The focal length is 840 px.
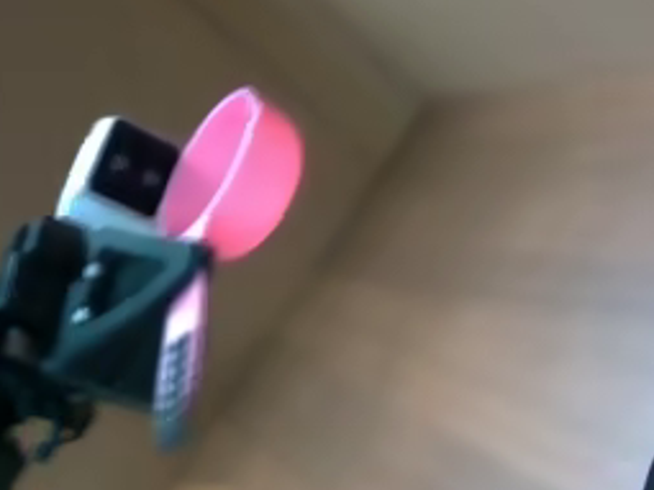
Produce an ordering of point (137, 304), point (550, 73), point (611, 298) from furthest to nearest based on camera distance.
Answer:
point (550, 73) → point (611, 298) → point (137, 304)

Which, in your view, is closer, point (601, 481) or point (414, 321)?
point (601, 481)

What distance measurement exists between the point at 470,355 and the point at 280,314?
1.243 ft

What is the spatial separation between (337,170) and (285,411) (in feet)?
1.066

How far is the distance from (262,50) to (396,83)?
0.186 metres

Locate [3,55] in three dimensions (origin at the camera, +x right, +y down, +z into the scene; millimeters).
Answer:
(-375, -219, 918)

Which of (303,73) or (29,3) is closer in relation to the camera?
(29,3)

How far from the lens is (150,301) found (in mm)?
312

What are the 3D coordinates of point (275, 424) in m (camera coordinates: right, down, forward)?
(-0.059, 0.197, 0.935)

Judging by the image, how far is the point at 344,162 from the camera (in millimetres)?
1090

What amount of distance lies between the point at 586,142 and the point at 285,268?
42.4 cm

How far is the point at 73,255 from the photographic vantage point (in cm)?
35.2

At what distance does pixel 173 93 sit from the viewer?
0.995m

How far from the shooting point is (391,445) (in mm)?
762

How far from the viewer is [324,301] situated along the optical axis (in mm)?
1015

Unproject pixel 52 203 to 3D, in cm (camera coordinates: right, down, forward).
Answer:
(-32.7, -4.9, 96.1)

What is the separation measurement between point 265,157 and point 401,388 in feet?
1.679

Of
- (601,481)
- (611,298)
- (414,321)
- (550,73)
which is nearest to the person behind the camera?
(601,481)

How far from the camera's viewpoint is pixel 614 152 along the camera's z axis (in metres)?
0.762

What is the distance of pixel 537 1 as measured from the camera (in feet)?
2.601

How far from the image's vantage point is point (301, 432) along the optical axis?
2.908ft

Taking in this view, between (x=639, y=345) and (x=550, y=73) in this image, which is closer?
(x=639, y=345)

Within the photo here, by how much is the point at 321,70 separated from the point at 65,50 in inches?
12.67
